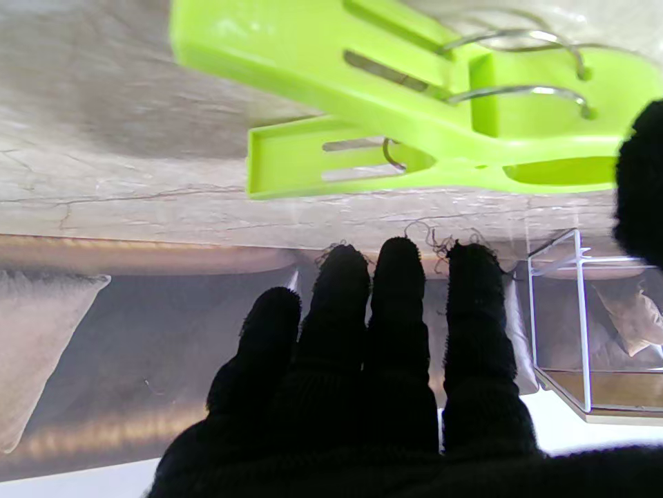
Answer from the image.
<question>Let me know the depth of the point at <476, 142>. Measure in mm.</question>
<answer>Around 99 millimetres.</answer>
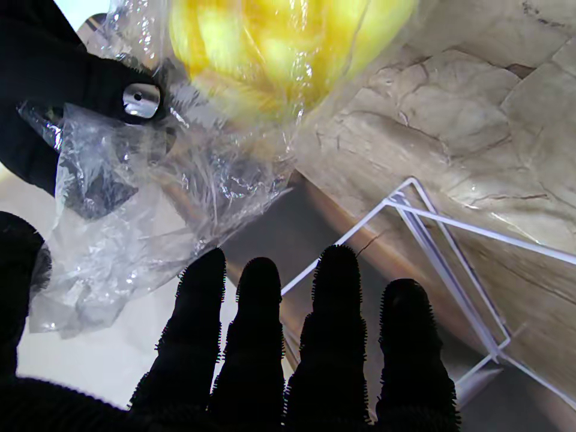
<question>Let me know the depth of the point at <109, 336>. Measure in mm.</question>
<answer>Around 507 millimetres.</answer>
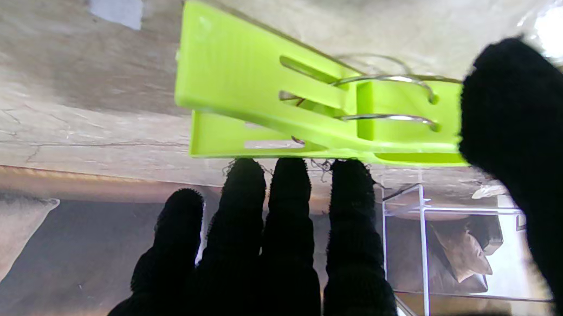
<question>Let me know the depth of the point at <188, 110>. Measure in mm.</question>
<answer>Around 167 millimetres.</answer>
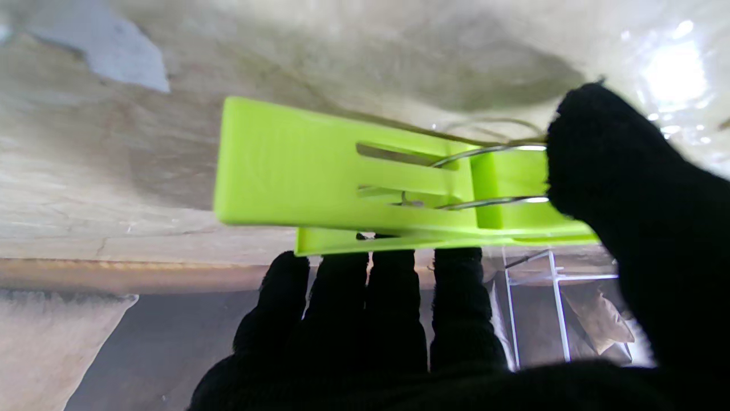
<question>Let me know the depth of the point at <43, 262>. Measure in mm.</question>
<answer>Around 334 millimetres.</answer>
